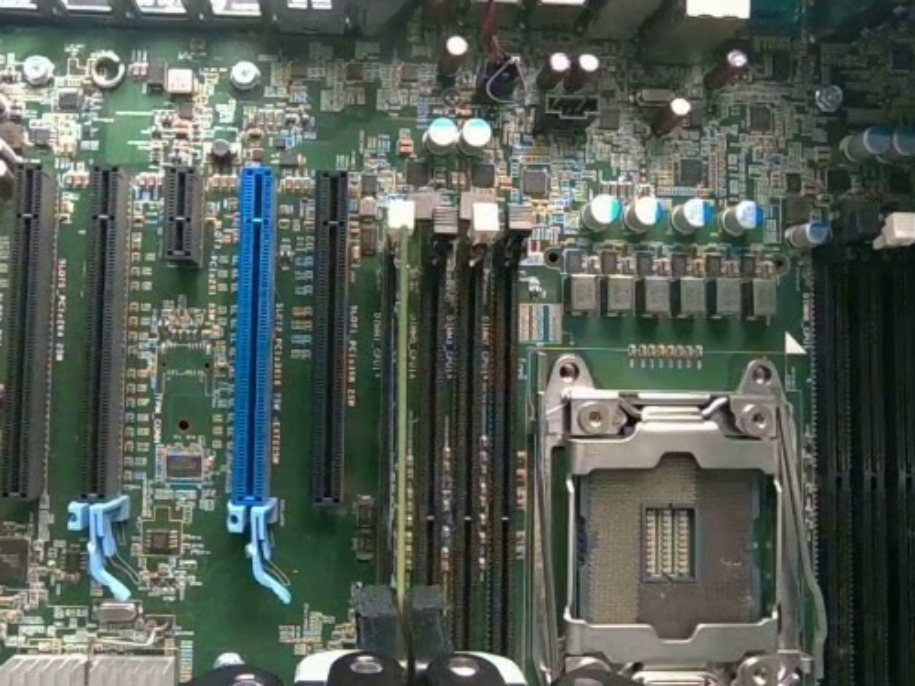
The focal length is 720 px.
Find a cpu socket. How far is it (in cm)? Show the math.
Pixel: (672, 535)
Opposite edges: (531, 538), (807, 546)
Size in pixels = √((807 - 531)² + (546 - 538)²) = 276 px
Physical size ≈ 7.9 cm
Depth = focal length × physical size / size in pixels = 720 × 7.9 / 276 = 20.6 cm
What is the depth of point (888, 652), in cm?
20.3
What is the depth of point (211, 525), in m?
0.20
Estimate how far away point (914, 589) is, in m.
0.20
